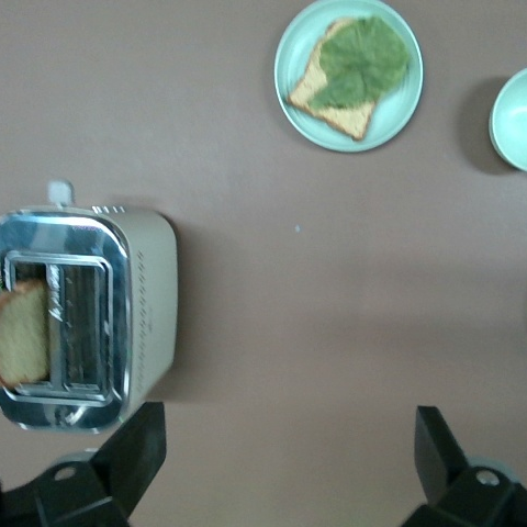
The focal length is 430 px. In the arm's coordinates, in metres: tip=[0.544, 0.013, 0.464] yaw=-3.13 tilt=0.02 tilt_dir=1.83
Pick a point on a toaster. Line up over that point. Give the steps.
Toaster: at (105, 260)
Where the gripper would land: (309, 276)
Error right in the picture ≈ -0.210 m
Error up in the picture ≈ 0.043 m
Picture right, in the arm's axes = (cos(yaw), sin(yaw)) = (cos(-3.13), sin(-3.13)) = (-1.000, -0.012)
Picture up, in the arm's axes = (-sin(yaw), cos(yaw)) = (0.012, -1.000)
Move = error right * picture right + error up * picture up = -0.210 * (-1.000, -0.012) + 0.043 * (0.012, -1.000) = (0.211, -0.040) m
New position = tip + move = (0.544, 0.013) + (0.211, -0.040) = (0.755, -0.027) m
Distance to move = sqrt(0.211^2 + (-0.040)^2) = 0.215 m
Already lined up (within 0.02 m)? 0.215 >= 0.02, so no
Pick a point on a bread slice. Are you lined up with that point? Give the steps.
Bread slice: at (12, 334)
Where the gripper would land: (309, 276)
Error right in the picture ≈ -0.296 m
Error up in the picture ≈ -0.027 m
Picture right, in the arm's axes = (cos(yaw), sin(yaw)) = (cos(-3.13), sin(-3.13)) = (-1.000, -0.012)
Picture up, in the arm's axes = (-sin(yaw), cos(yaw)) = (0.012, -1.000)
Move = error right * picture right + error up * picture up = -0.296 * (-1.000, -0.012) + (-0.027) * (0.012, -1.000) = (0.296, 0.031) m
New position = tip + move = (0.544, 0.013) + (0.296, 0.031) = (0.840, 0.044) m
Distance to move = sqrt(0.296^2 + 0.031^2) = 0.298 m
Lined up (within 0.02 m)? 0.298 >= 0.02, so no
